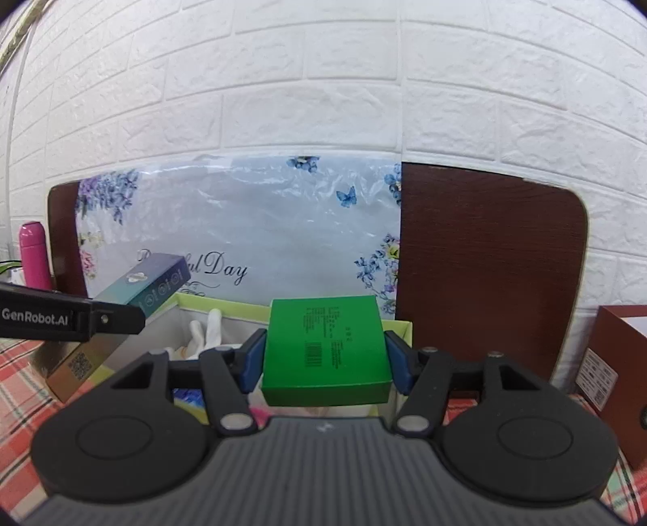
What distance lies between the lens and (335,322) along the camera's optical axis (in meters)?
0.137

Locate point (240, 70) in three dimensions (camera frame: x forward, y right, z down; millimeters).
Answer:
(288, -96, -221)

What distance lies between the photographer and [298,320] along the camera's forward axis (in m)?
0.139

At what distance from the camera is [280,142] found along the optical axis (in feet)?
0.985

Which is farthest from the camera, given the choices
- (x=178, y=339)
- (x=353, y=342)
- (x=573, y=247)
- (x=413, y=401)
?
(x=178, y=339)

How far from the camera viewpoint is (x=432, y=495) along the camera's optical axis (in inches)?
1.40

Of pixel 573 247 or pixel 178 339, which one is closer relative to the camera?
pixel 573 247

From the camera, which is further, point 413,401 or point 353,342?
point 353,342

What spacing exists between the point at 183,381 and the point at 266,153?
0.895ft

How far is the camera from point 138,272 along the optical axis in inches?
7.87

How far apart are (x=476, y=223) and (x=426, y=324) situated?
4.33 inches

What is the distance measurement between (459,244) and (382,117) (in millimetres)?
144

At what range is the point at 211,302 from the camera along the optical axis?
1.072ft

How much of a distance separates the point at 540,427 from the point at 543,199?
270mm

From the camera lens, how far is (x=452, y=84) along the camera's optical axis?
0.809 ft

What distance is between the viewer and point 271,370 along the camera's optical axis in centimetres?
11.8

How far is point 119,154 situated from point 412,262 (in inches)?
16.68

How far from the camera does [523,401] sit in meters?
0.055

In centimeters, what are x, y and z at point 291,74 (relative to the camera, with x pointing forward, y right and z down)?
(27.9, -3.5, -20.2)

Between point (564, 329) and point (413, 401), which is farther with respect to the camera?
point (564, 329)

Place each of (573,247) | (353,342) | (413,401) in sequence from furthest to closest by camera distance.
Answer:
(573,247) > (353,342) > (413,401)

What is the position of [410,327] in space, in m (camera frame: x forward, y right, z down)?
(0.270, 0.081, 0.062)

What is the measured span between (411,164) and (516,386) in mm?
228
